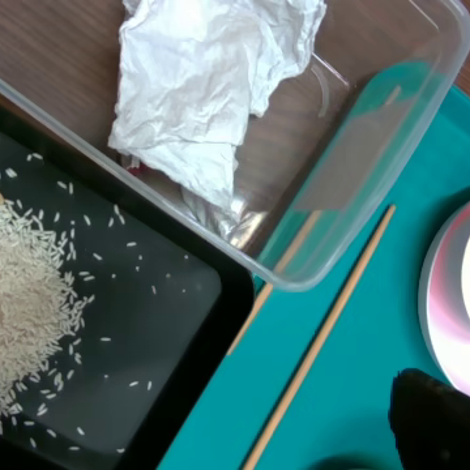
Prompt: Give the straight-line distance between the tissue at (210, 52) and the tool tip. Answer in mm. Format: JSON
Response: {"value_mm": 210}

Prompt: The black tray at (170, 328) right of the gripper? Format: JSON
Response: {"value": false}

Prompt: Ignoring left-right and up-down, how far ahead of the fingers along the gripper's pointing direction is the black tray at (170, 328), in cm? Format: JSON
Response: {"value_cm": 16.2}

